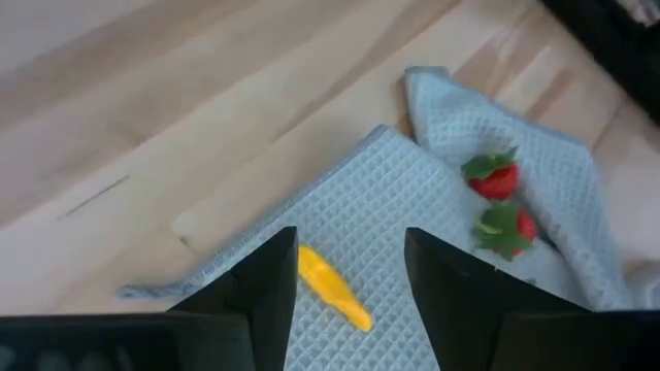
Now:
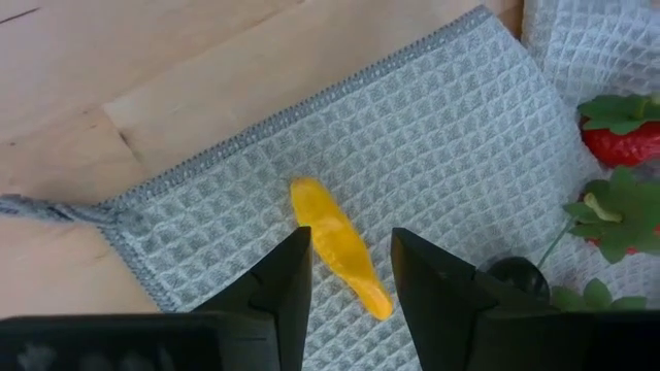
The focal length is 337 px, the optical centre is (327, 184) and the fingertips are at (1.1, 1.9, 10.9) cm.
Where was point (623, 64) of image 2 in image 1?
[479, 137]
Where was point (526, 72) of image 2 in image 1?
[417, 155]
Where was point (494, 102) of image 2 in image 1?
[403, 175]
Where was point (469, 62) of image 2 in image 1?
[381, 156]
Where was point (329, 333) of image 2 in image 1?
[334, 348]
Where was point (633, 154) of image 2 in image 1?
[498, 189]
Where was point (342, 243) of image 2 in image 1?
[329, 279]
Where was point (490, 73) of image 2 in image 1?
[396, 160]
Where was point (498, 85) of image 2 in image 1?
[403, 165]
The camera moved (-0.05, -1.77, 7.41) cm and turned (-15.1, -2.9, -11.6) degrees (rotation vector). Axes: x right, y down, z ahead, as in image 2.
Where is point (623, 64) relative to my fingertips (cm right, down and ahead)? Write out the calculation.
Same point in image 1: (479, 137)
Lens distortion: small
Without the rotation = (479, 137) rotated by (15.1, 2.9, 11.6) degrees = (527, 76)
Parallax in x = 527 - 623 = -96 px
Pixels from centre = 527 - 327 = 200 px
Depth = (focal length * move right - pixels from centre * move ahead) / parallax = (337 * (-0.05) - 200 * 7.41) / (-96) = (-16.85 - 1482) / (-96) = -1498.85 / (-96) = 15.6 cm
Right of the camera: about 13.9 cm
Down from the camera: about -5.7 cm
From the fingertips = (right, down, depth) - fingertips = (13.9, -5.7, 15.6) - (1.1, 1.9, 10.9) = (12.8, -7.6, 4.7) cm
Is that point where the fingertips would close? no
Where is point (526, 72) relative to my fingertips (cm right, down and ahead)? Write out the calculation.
Same point in image 1: (417, 155)
Lens distortion: small
Without the rotation = (417, 155) rotated by (15.1, 2.9, 11.6) degrees = (455, 83)
Parallax in x = 455 - 526 = -71 px
Pixels from centre = 455 - 327 = 128 px
Depth = (focal length * move right - pixels from centre * move ahead) / parallax = (337 * (-0.05) - 128 * 7.41) / (-71) = (-16.85 - 948.48) / (-71) = -965.33 / (-71) = 13.6 cm
Right of the camera = (x - centre x) * depth / focal length = (526 - 327) * 13.6 / 337 = 8.0 cm
Down from the camera = (y - centre y) * depth / focal length = (72 - 184) * 13.6 / 337 = -4.5 cm
From the fingertips = (right, down, depth) - fingertips = (8.0, -4.5, 13.6) - (1.1, 1.9, 10.9) = (6.9, -6.4, 2.7) cm
Is that point where the fingertips would close? no
